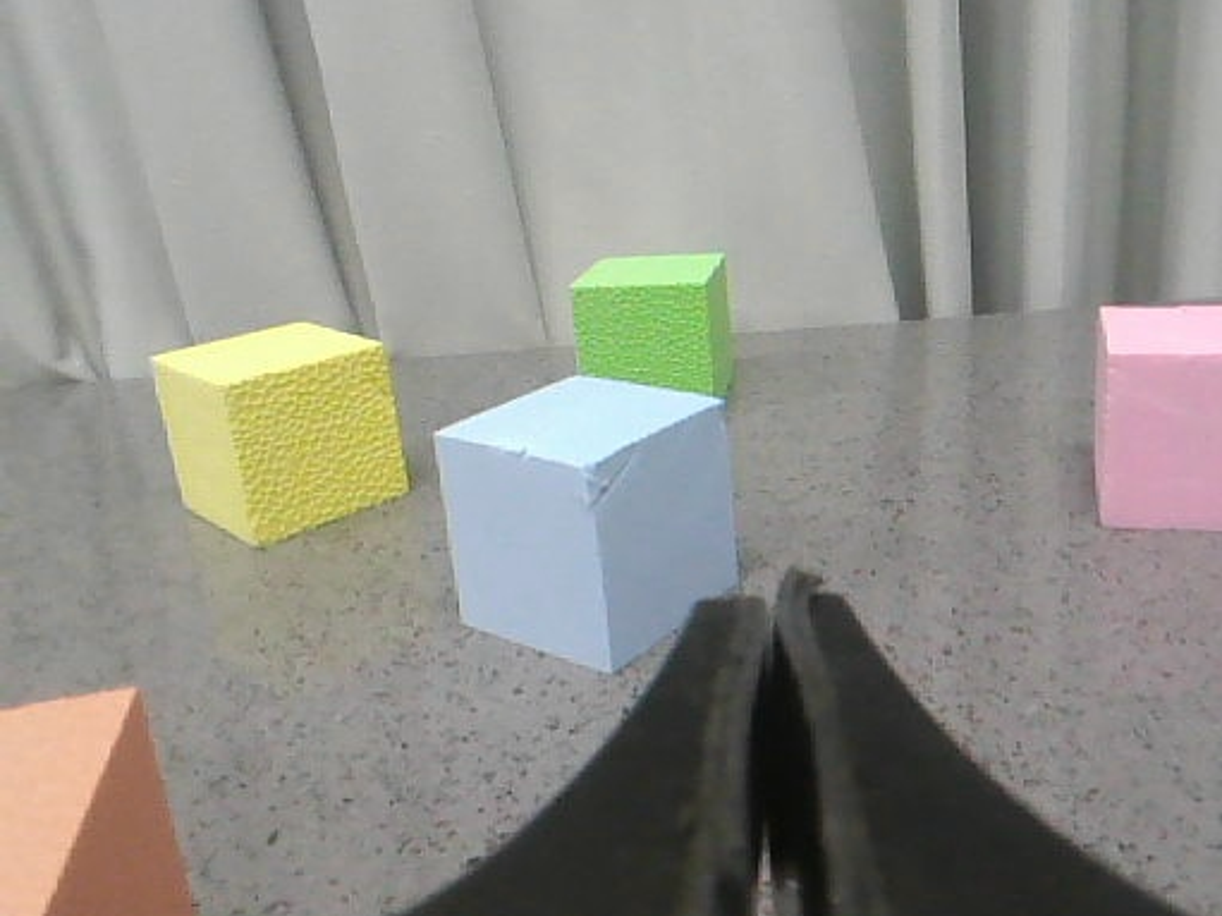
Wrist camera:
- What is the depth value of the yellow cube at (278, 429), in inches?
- 16.1 in
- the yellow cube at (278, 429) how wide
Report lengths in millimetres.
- 86 mm
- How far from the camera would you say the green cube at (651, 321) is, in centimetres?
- 50.7 cm
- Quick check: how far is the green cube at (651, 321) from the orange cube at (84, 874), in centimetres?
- 35.5 cm
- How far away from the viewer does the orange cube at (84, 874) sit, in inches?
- 6.7 in
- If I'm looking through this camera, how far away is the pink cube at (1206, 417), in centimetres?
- 36.6 cm
